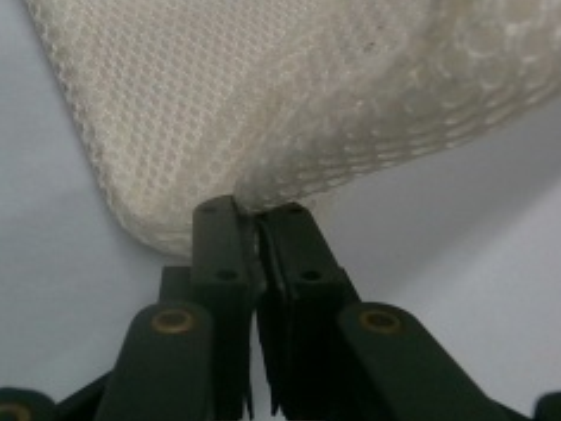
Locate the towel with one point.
(229, 53)
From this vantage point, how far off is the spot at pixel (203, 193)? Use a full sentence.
The spot at pixel (203, 193) appears at a camera distance of 11.6 centimetres.
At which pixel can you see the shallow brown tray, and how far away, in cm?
I can't see the shallow brown tray here.
